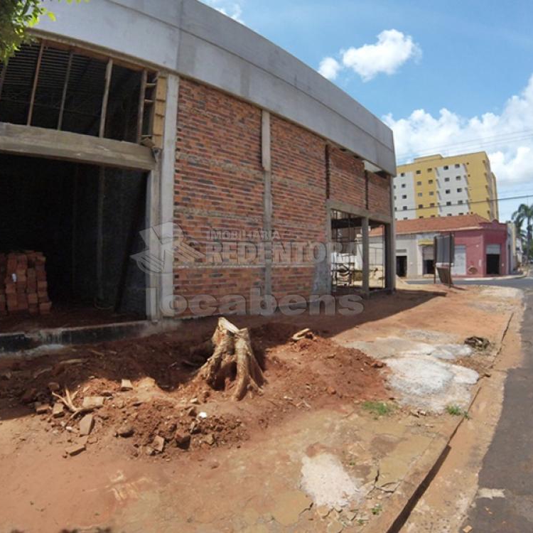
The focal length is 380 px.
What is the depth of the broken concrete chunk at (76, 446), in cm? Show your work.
Endpoints: (66, 455), (87, 437)
True size: about 23.3 cm
Apparent size = sqrt((87 - 66)^2 + (455 - 437)^2) = 28 px
Depth = focal length * true size / apparent size = 380 * 23.3 / 28 = 316.2 cm
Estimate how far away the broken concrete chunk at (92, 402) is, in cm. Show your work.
Endpoints: (82, 403), (103, 401)
True size: about 21.8 cm
Apparent size = sqrt((103 - 82)^2 + (403 - 401)^2) = 21 px
Depth = focal length * true size / apparent size = 380 * 21.8 / 21 = 394.5 cm
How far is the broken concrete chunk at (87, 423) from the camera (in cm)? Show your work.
Endpoints: (87, 414), (86, 435)
True size: about 20.3 cm
Apparent size = sqrt((87 - 86)^2 + (435 - 414)^2) = 21 px
Depth = focal length * true size / apparent size = 380 * 20.3 / 21 = 367.3 cm
